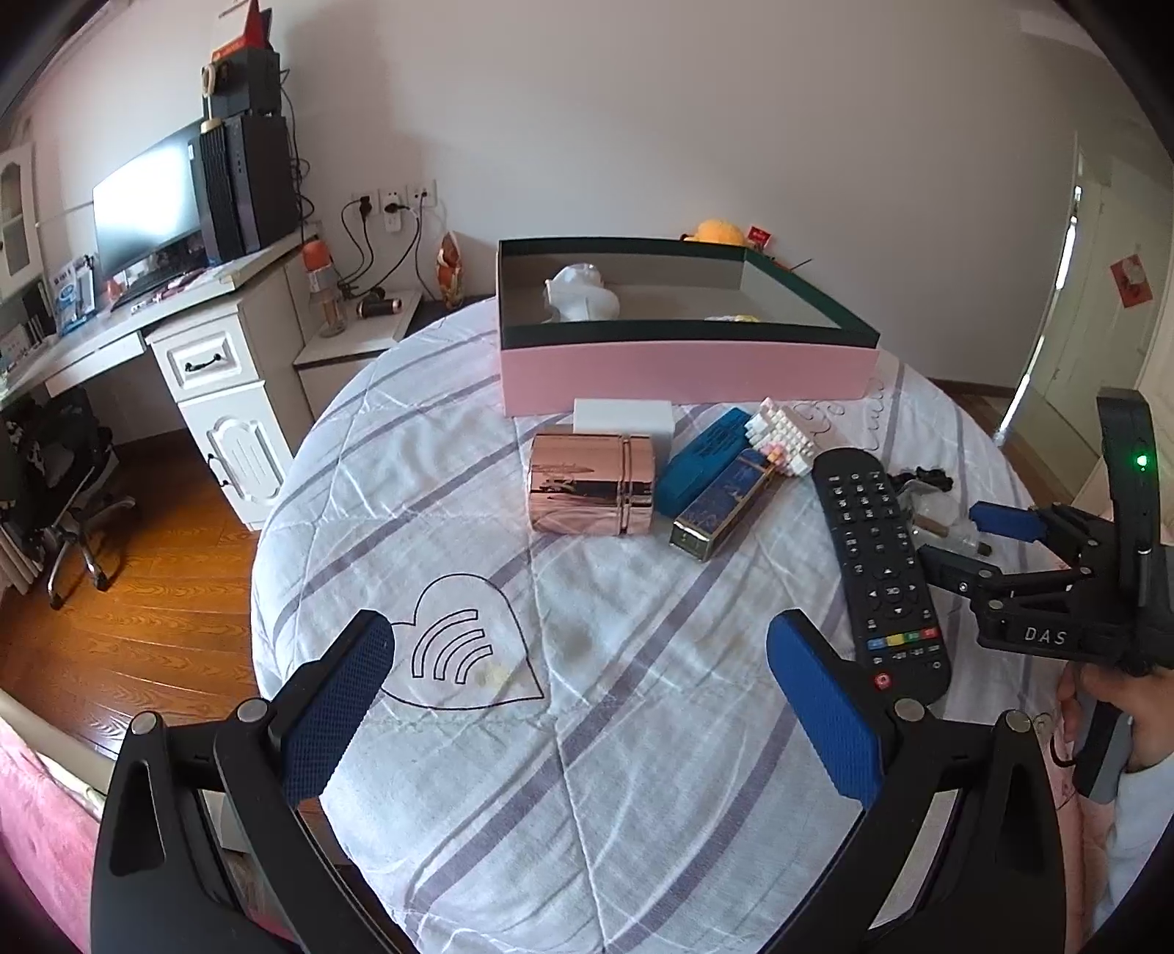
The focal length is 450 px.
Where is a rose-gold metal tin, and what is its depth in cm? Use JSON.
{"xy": [591, 494], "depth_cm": 18.3}
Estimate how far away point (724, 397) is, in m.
0.288
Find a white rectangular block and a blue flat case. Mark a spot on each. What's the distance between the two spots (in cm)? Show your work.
White rectangular block: at (622, 420), depth ≈ 21.2 cm
Blue flat case: at (701, 461), depth ≈ 22.5 cm
Offset in the image plane ≈ 4.6 cm
Depth offset = 22.5 - 21.2 = 1.3 cm
Distance = √(offset in the image plane² + depth offset²) = √(4.6² + 1.3²) = 4.8 cm
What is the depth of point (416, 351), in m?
0.334
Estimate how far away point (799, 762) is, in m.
0.122
